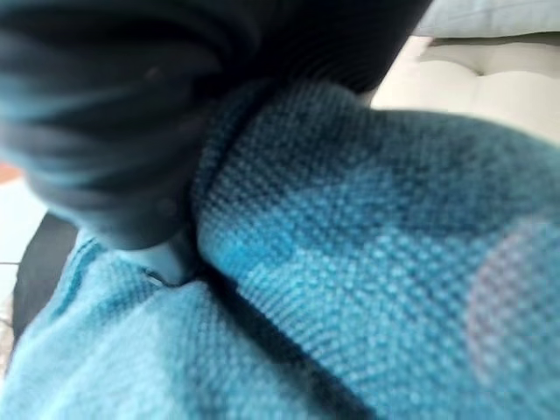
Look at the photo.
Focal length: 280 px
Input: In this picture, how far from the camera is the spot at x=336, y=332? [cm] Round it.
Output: ~5 centimetres
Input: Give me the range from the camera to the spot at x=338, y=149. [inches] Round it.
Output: ~2 inches
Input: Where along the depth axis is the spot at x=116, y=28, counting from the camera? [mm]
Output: ~39 millimetres
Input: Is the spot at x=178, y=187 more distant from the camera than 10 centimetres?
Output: Nope
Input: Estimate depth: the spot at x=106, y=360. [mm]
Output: ~66 millimetres
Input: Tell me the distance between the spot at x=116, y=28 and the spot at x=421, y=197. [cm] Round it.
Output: ~5 centimetres
